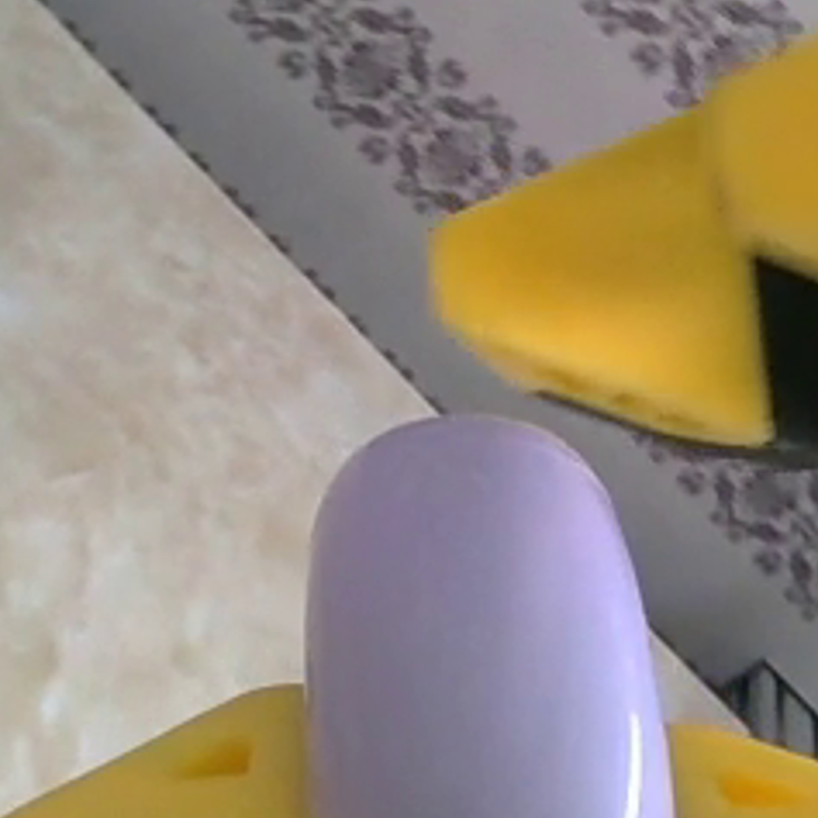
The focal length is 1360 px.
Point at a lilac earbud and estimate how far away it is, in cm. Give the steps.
Position in the image: (491, 767)
Edges: (312, 764), (667, 764)
Apparent size = 667 − 312 = 355 px
Actual size ≈ 1.8 cm
Depth = focal length × actual size ÷ apparent size = 1360 × 1.8 ÷ 355 = 6.9 cm
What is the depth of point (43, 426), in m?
0.439
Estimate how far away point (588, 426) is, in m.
0.711
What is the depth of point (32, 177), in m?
0.529
